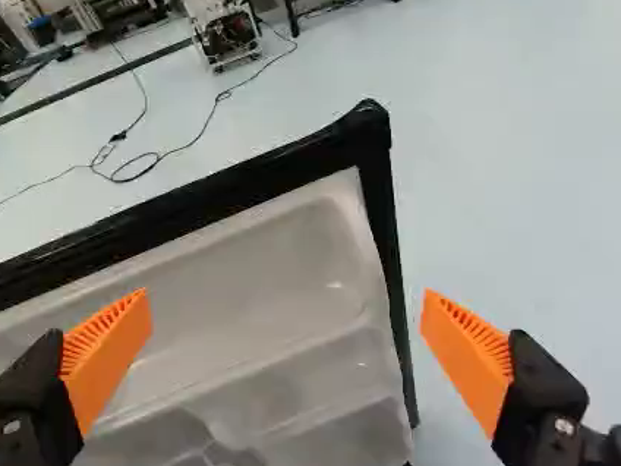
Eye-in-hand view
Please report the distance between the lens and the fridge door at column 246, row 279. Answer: about 0.340 meters
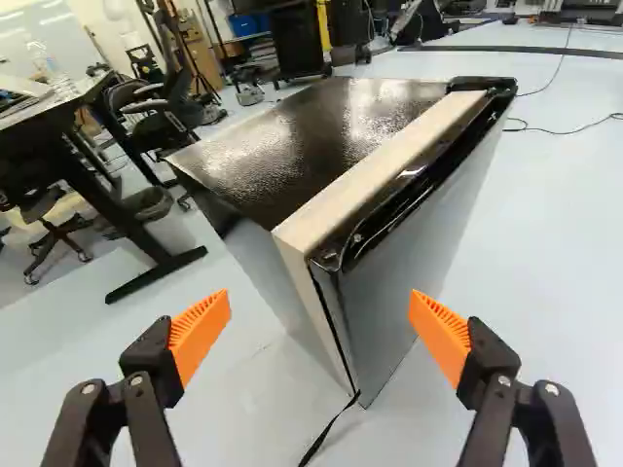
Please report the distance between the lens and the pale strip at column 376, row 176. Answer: about 0.264 meters
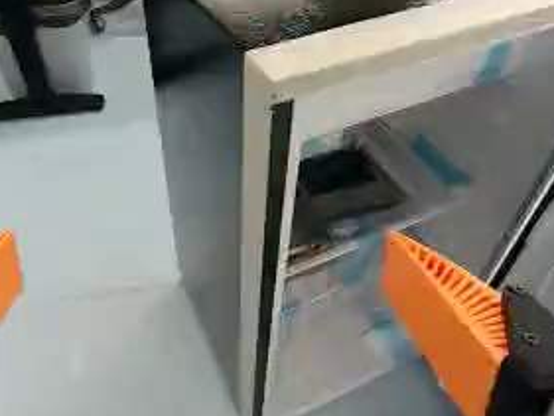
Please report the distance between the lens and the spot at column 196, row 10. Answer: about 0.441 meters
